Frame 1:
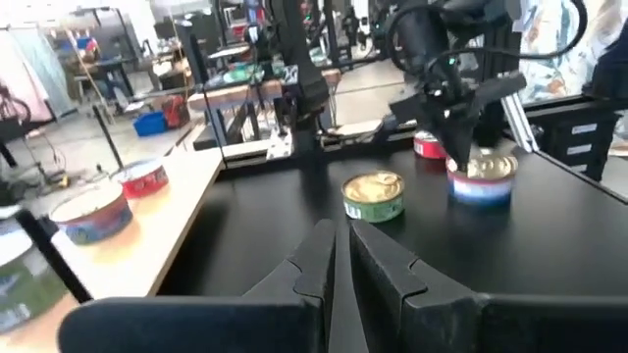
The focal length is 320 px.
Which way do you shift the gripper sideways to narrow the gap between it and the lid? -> Left
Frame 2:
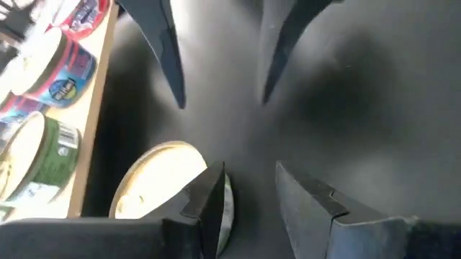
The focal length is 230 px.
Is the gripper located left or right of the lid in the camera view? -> Right
